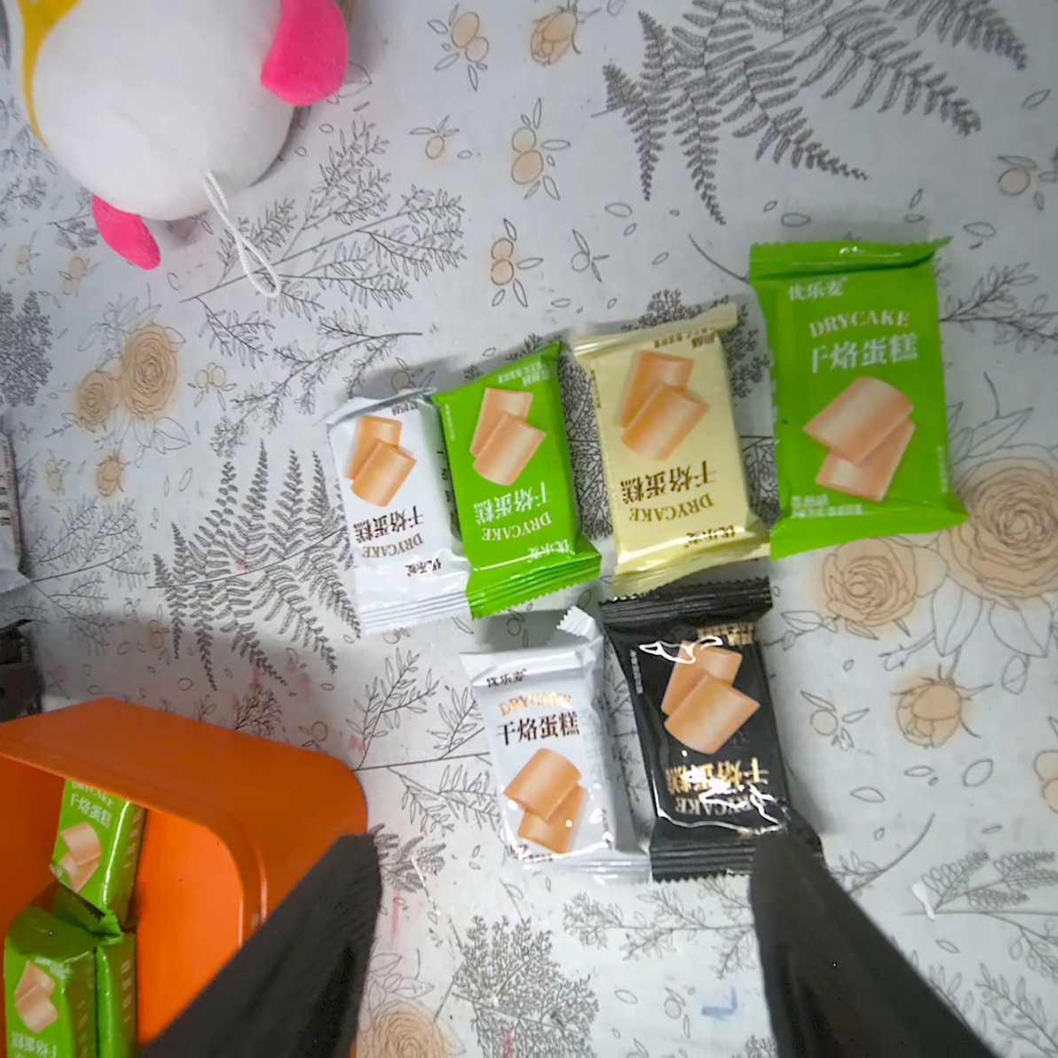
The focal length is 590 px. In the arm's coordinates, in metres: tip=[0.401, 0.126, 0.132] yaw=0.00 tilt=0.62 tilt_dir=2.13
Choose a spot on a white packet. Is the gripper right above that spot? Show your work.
White packet: at (406, 545)
Going straight down, the gripper lands at: (675, 719)
Error right in the image ≈ -0.102 m
Error up in the image ≈ 0.050 m
Image right, in the arm's axes = (cos(yaw), sin(yaw)) = (cos(0.00), sin(0.00)) = (1.000, 0.000)
Image up, in the arm's axes = (-sin(yaw), cos(yaw)) = (0.000, 1.000)
Move = error right × image right + error up × image up = -0.102 × (1.000, 0.000) + 0.050 × (0.000, 1.000) = (-0.102, 0.050) m
New position = tip + move = (0.401, 0.126) + (-0.102, 0.050) = (0.299, 0.176) m
Distance to move = √((-0.102)² + 0.050²) = 0.114 m
Lined up (within 0.02 m)? 0.114 ≥ 0.02, so no
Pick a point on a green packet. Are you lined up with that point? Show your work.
Green packet: at (846, 295)
Going straight down, the gripper lands at: (675, 719)
Error right in the image ≈ 0.050 m
Error up in the image ≈ 0.117 m
Image right, in the arm's axes = (cos(yaw), sin(yaw)) = (cos(0.00), sin(0.00)) = (1.000, 0.000)
Image up, in the arm's axes = (-sin(yaw), cos(yaw)) = (0.000, 1.000)
Move = error right × image right + error up × image up = 0.050 × (1.000, 0.000) + 0.117 × (0.000, 1.000) = (0.050, 0.117) m
New position = tip + move = (0.401, 0.126) + (0.050, 0.117) = (0.451, 0.243) m
Distance to move = √(0.050² + 0.117²) = 0.127 m
Lined up (within 0.02 m)? 0.127 ≥ 0.02, so no
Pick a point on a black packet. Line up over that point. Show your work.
Black packet: at (723, 795)
Going straight down, the gripper lands at: (675, 719)
Error right in the image ≈ 0.014 m
Error up in the image ≈ -0.021 m
Image right, in the arm's axes = (cos(yaw), sin(yaw)) = (cos(0.00), sin(0.00)) = (1.000, 0.000)
Image up, in the arm's axes = (-sin(yaw), cos(yaw)) = (0.000, 1.000)
Move = error right × image right + error up × image up = 0.014 × (1.000, 0.000) + (-0.021) × (0.000, 1.000) = (0.014, -0.021) m
New position = tip + move = (0.401, 0.126) + (0.014, -0.021) = (0.415, 0.105) m
Distance to move = √(0.014² + (-0.021)²) = 0.025 m
Lined up before moving (within 0.02 m)? 0.025 ≥ 0.02, so no
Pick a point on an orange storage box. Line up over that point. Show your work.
Orange storage box: at (252, 806)
Going straight down, the gripper lands at: (675, 719)
Error right in the image ≈ -0.146 m
Error up in the image ≈ -0.038 m
Image right, in the arm's axes = (cos(yaw), sin(yaw)) = (cos(0.00), sin(0.00)) = (1.000, 0.000)
Image up, in the arm's axes = (-sin(yaw), cos(yaw)) = (0.000, 1.000)
Move = error right × image right + error up × image up = -0.146 × (1.000, 0.000) + (-0.038) × (0.000, 1.000) = (-0.146, -0.038) m
New position = tip + move = (0.401, 0.126) + (-0.146, -0.038) = (0.255, 0.088) m
Distance to move = √((-0.146)² + (-0.038)²) = 0.151 m
Lined up before moving (within 0.02 m)? 0.151 ≥ 0.02, so no
